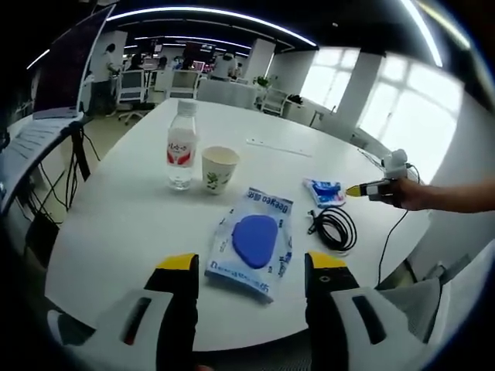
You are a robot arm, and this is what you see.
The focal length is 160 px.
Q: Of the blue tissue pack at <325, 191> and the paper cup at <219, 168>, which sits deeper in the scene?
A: That's the blue tissue pack.
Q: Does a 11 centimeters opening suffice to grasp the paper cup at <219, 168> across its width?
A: Yes
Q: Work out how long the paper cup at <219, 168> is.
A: 9.0 centimeters, roughly.
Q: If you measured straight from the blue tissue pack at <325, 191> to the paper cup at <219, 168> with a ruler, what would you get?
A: Somewhere around 31.1 centimeters.
